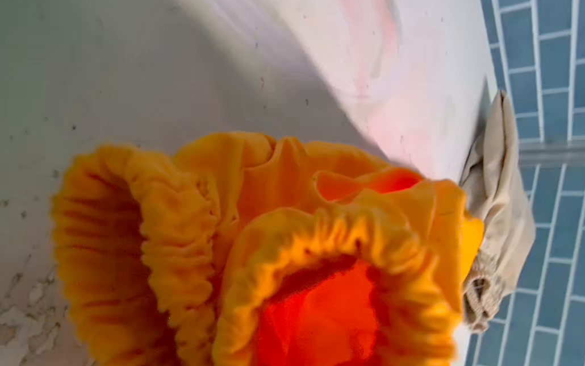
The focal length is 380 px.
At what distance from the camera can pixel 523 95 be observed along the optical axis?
30.14 inches

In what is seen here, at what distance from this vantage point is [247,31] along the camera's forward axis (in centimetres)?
20.5

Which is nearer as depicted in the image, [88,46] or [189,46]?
[88,46]

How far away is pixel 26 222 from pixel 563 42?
728 millimetres

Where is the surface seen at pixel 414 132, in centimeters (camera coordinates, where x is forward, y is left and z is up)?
(41.5, -11.9, 4.1)

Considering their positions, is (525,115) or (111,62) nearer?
(111,62)

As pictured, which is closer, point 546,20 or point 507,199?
point 507,199

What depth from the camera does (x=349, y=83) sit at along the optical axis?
0.295 meters

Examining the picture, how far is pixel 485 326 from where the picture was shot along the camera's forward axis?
0.641 metres

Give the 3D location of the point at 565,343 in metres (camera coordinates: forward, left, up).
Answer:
(0.701, -0.485, -0.273)

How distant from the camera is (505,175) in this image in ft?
1.815

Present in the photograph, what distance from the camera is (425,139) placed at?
0.441 metres

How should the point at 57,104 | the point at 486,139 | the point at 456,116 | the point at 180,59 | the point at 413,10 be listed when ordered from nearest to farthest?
the point at 57,104 → the point at 180,59 → the point at 413,10 → the point at 456,116 → the point at 486,139

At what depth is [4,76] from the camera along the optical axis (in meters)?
0.116

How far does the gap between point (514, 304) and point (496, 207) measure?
0.324 meters

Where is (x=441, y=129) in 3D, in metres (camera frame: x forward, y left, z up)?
(0.484, -0.167, 0.051)

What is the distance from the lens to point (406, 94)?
0.389m

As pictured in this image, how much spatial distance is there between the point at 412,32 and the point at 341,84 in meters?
0.138

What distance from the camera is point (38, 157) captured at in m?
0.122

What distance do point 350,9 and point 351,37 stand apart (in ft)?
0.053

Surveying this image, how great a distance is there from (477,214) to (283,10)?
400 millimetres

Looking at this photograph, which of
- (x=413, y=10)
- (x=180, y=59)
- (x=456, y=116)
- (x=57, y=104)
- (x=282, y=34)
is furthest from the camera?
(x=456, y=116)

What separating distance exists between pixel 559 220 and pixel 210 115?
0.805 metres
